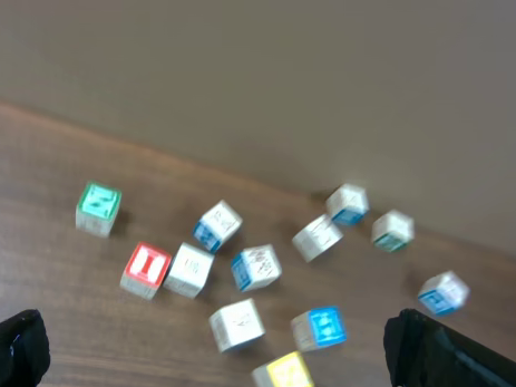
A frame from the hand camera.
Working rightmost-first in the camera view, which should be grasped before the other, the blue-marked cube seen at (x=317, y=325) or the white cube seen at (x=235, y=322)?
the blue-marked cube
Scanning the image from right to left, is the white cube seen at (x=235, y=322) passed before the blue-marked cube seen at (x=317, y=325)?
no
